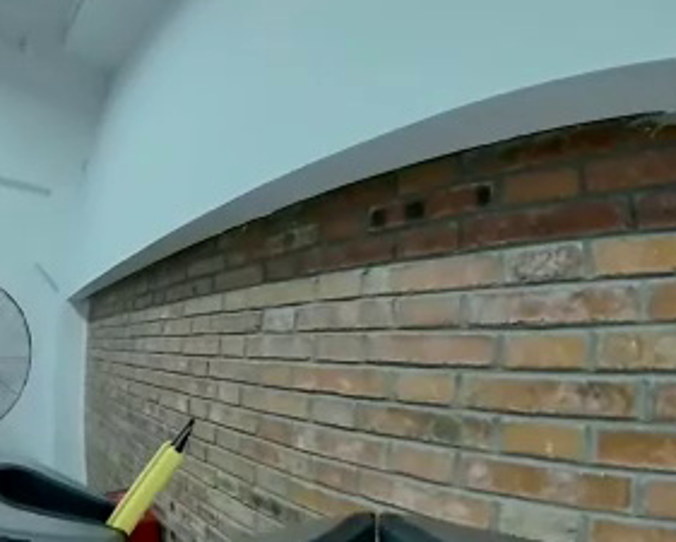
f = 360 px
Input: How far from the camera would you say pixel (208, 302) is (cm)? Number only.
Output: 99.0
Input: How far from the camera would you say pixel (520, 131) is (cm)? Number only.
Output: 43.0
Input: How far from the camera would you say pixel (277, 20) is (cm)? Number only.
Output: 77.5
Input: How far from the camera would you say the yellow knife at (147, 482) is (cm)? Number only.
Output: 20.0
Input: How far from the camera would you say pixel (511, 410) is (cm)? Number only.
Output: 41.4
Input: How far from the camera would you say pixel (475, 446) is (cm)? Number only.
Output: 43.3
